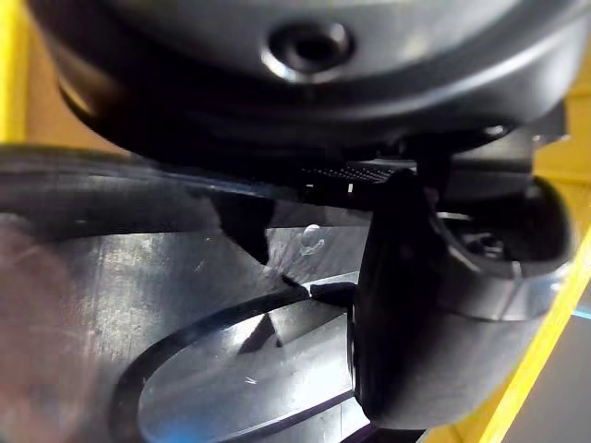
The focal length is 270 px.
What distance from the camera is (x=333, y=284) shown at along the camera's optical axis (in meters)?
0.11

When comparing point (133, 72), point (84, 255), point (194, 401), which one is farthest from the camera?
point (194, 401)

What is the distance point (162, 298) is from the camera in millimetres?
83

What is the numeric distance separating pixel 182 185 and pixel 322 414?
146 mm

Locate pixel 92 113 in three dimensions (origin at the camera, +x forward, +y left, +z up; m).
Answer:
(0.055, 0.043, 0.025)

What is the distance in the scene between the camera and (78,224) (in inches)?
2.57

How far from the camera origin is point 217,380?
4.18 inches

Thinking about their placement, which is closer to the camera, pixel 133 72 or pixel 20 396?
pixel 133 72

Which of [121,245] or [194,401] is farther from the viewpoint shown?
[194,401]

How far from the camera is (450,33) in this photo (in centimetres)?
4.0

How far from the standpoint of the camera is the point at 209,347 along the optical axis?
0.10 m

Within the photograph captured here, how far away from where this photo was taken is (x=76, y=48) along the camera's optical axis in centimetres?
4.4

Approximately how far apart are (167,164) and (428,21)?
0.200 ft

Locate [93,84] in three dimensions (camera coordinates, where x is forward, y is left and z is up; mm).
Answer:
(49, 38, 27)

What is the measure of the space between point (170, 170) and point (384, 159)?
0.172 ft

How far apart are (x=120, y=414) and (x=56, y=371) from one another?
0.093 ft

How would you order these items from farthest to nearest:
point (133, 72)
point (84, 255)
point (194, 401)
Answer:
1. point (194, 401)
2. point (84, 255)
3. point (133, 72)

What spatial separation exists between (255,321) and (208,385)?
0.101 feet

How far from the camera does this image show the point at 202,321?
93 mm

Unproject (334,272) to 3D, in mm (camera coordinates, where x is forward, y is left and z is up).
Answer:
(112, -11, -15)

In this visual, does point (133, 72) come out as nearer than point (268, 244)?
Yes

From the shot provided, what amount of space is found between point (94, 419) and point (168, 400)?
0.02 metres

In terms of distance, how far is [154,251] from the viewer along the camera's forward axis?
0.249 ft
